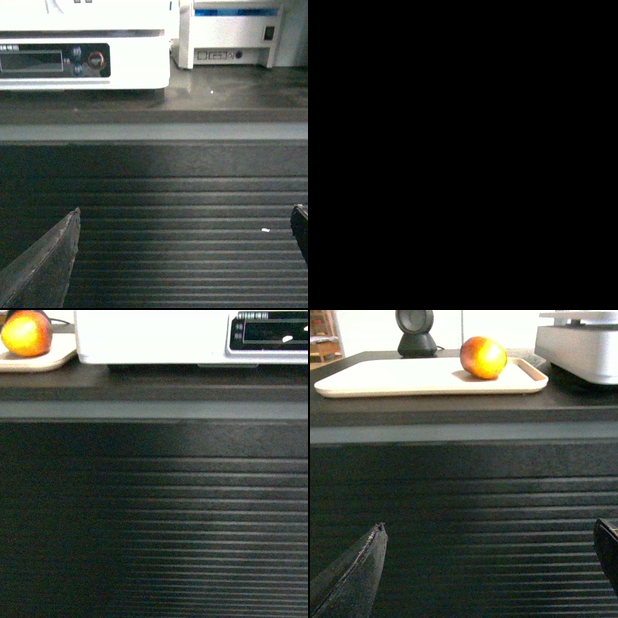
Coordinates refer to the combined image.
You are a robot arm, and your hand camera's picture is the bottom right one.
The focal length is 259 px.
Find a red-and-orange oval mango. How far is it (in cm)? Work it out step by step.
Position in the image: (483, 357)
Endpoints: (472, 374), (493, 340)
Apparent size = sqrt((493 - 472)^2 + (374 - 340)^2) = 40 px
Actual size: about 5.7 cm
Distance from the camera = focal length * actual size / apparent size = 259 * 5.7 / 40 = 36.9 cm
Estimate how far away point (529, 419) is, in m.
0.276
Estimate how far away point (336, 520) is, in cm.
33.9
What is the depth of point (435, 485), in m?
0.313
